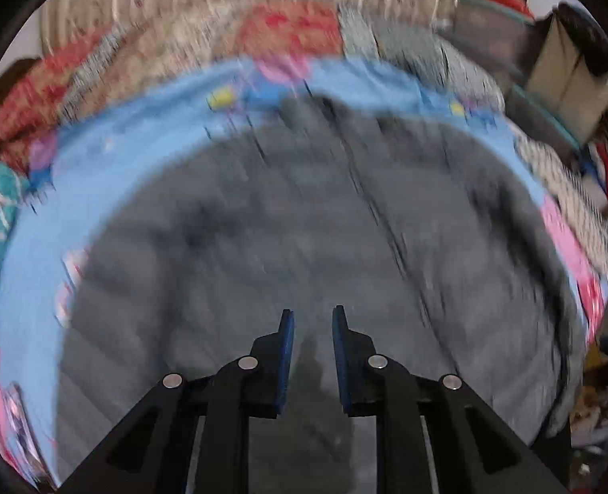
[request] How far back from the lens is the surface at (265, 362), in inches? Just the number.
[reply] 3.1
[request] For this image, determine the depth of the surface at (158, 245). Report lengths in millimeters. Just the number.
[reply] 201
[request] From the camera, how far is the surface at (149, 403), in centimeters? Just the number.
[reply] 5.2
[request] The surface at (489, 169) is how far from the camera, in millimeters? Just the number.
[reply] 271
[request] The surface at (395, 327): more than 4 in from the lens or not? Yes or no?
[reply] yes
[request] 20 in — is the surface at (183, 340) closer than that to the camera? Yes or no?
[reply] yes
